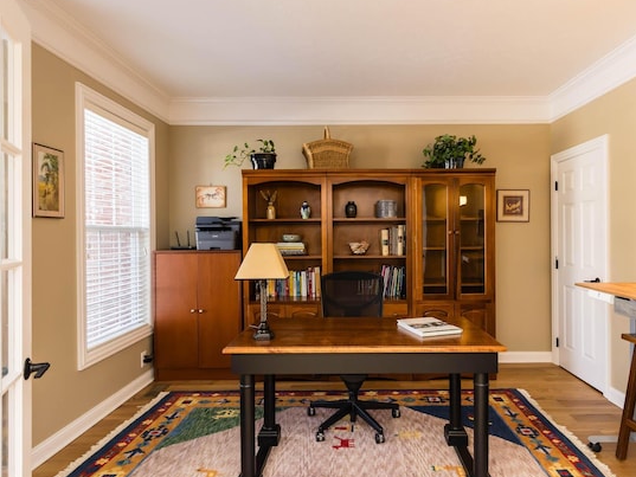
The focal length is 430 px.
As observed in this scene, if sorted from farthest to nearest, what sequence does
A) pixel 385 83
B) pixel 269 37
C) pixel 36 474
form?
pixel 385 83 > pixel 269 37 > pixel 36 474

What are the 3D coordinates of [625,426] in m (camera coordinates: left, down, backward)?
(-1.74, 1.06, -2.34)

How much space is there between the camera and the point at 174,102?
4.29 meters

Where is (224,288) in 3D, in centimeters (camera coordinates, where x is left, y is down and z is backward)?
(83, 44, -387)

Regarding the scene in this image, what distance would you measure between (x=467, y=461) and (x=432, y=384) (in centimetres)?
138

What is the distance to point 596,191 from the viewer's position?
3408 mm

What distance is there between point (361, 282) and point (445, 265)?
44.3 inches

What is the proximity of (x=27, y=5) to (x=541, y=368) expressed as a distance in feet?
15.6

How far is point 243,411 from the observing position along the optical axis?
2137 mm

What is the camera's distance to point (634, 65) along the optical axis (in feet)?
9.71

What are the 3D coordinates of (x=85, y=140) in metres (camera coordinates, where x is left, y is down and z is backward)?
(1.61, -0.68, -3.07)

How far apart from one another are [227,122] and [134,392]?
8.52 feet

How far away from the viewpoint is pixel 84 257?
3.00 m

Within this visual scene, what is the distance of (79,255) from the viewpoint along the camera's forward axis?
2.95m

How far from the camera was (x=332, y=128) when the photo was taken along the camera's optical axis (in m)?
4.28

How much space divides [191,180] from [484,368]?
3.36 metres

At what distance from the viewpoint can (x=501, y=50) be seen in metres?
3.06

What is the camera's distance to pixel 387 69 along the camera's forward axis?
11.3 feet

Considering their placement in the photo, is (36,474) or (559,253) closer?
(36,474)

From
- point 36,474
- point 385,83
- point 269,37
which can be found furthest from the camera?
point 385,83

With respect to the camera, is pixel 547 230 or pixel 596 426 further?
pixel 547 230

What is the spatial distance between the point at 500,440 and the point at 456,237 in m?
1.78

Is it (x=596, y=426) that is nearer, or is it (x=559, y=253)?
(x=596, y=426)
